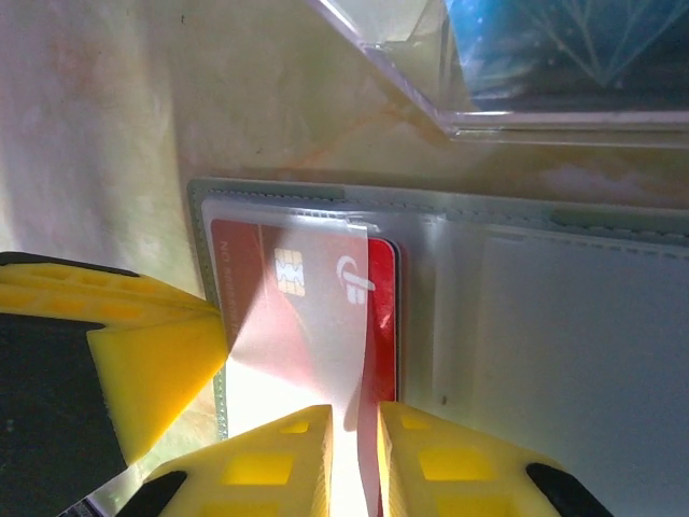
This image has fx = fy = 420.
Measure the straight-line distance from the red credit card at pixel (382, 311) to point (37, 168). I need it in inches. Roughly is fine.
That's roughly 8 inches.
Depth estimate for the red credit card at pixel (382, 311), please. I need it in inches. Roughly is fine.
Estimated at 3 inches.
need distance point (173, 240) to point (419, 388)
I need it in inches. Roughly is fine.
Best guess: 4 inches.
